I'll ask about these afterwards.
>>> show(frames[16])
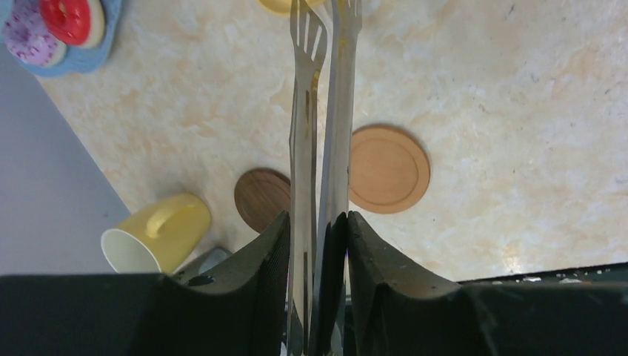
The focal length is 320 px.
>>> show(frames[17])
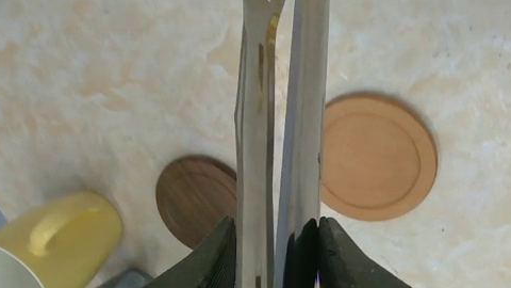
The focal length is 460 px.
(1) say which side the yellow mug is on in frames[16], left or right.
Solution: left
